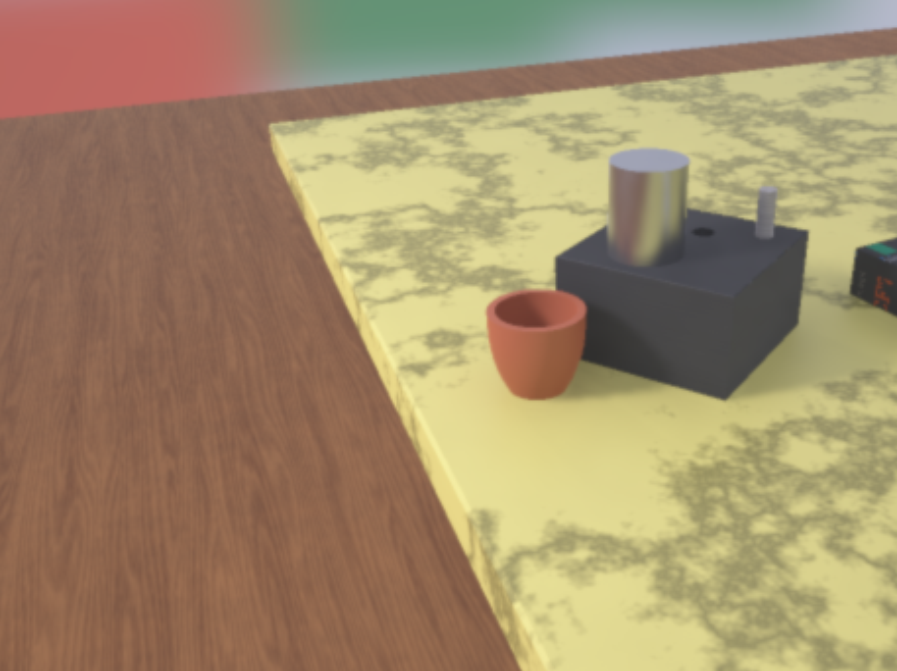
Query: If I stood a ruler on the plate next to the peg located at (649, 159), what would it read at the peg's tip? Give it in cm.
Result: 4.9 centimetres.
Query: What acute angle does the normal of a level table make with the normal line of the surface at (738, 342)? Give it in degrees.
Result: 90 degrees.
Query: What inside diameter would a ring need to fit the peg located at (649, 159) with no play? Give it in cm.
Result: 3.9 centimetres.
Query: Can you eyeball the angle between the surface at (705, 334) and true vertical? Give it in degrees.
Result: 0 degrees.
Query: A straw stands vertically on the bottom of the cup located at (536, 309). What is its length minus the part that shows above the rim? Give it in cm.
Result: 4.0 centimetres.
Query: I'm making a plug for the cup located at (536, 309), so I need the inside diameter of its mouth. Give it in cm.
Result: 4.1 centimetres.
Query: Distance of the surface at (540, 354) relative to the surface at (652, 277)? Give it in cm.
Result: 6.7 centimetres.
